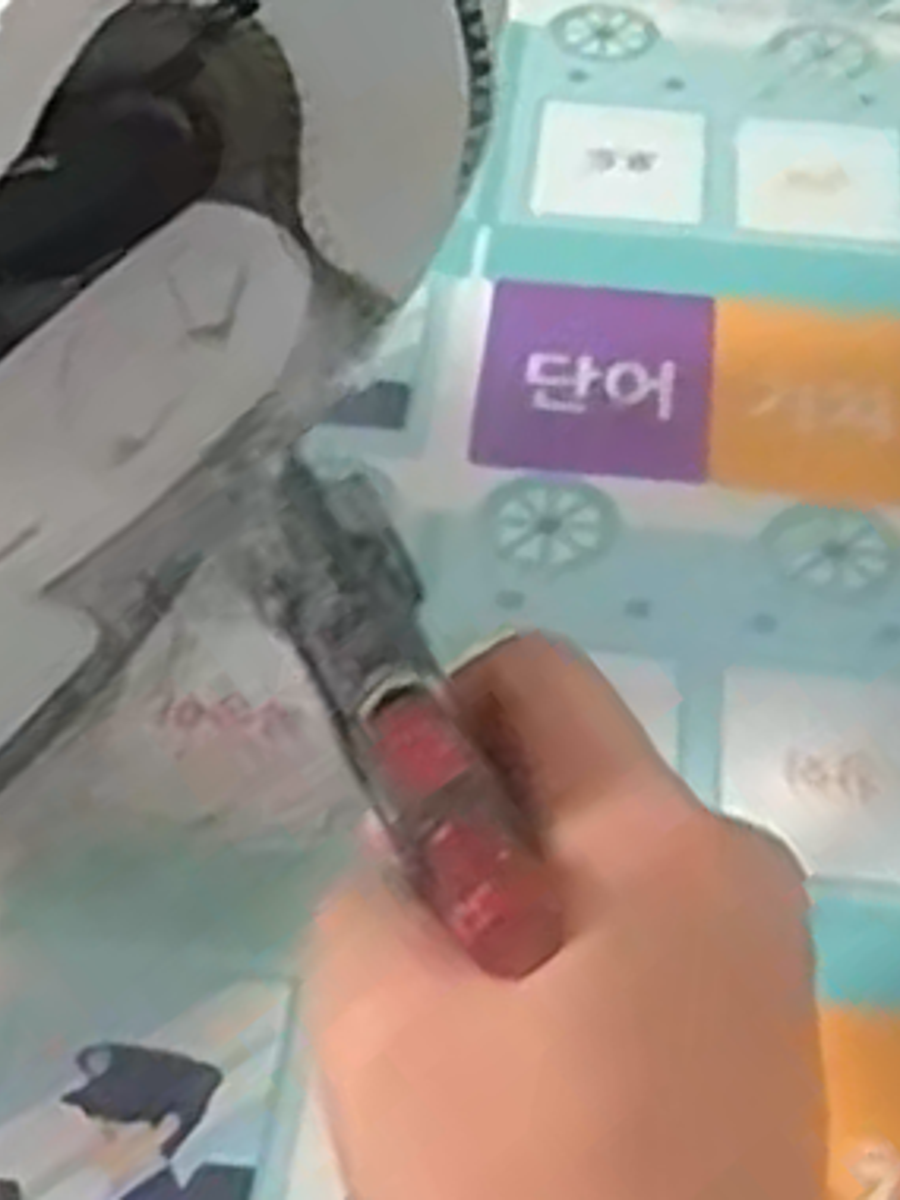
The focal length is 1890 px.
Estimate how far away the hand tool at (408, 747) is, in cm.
29.8
